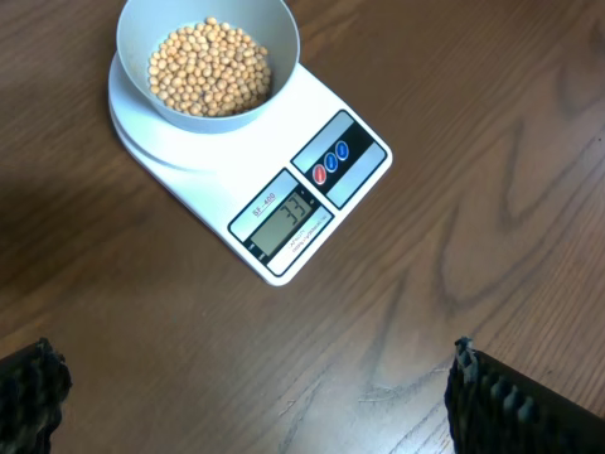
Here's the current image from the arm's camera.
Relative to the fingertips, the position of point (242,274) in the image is higher.
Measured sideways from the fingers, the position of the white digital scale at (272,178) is 1.1 cm to the right.
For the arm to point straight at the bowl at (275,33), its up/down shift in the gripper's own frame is 6.8 cm up.
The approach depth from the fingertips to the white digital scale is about 23.1 cm.
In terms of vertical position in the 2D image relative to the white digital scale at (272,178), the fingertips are further down.
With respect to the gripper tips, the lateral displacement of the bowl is 1.2 cm to the right.
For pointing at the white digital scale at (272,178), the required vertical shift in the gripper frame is down.
